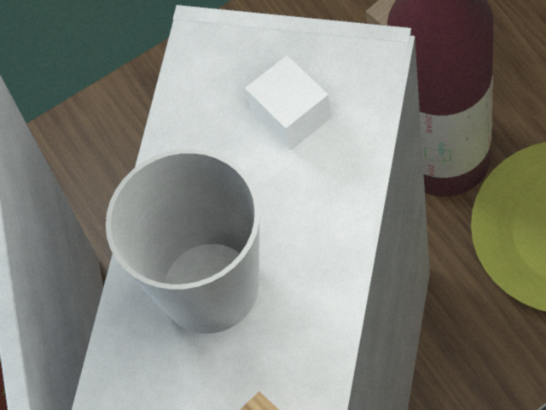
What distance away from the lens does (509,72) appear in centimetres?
148.5

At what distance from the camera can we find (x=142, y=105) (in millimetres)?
1518

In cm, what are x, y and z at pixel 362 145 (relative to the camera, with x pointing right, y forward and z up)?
(6.0, 100.7, 4.0)

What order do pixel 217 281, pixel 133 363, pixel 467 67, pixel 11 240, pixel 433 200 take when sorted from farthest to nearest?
pixel 433 200
pixel 467 67
pixel 11 240
pixel 133 363
pixel 217 281

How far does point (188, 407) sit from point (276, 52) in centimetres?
26.3

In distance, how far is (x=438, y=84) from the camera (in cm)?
124.9

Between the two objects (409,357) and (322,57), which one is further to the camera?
(409,357)

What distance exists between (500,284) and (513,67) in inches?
9.61

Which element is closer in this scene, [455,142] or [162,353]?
[162,353]

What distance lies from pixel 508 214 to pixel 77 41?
1191mm

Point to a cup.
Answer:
[189,237]

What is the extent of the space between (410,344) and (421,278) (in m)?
0.06

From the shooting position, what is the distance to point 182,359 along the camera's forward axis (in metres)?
0.95

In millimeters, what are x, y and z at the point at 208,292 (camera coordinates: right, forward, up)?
(-38, 877, -51)

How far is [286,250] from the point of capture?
3.211 feet

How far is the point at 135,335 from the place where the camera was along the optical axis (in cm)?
96.5

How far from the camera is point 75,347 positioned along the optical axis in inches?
46.62

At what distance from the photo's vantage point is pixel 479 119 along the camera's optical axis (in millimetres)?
1325
